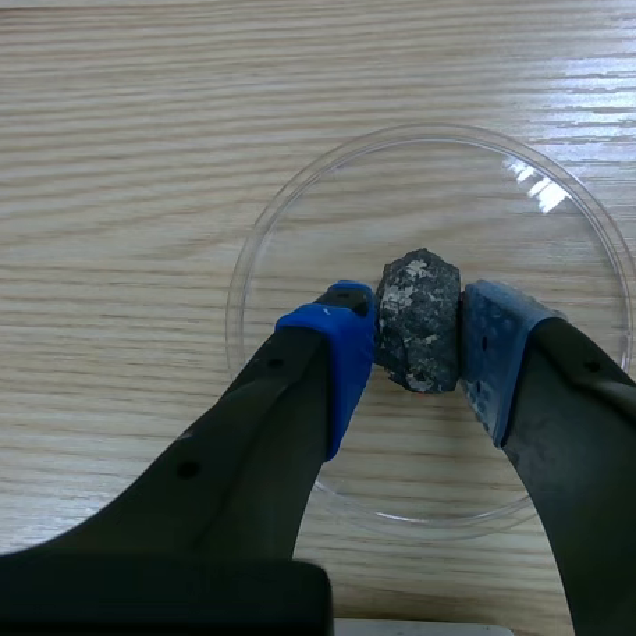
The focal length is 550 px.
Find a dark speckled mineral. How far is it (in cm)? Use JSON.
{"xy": [416, 354], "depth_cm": 13.5}
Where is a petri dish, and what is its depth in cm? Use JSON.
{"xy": [466, 194], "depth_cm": 12.9}
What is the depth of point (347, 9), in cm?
13.2
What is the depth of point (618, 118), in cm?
12.6
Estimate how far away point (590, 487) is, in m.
0.092
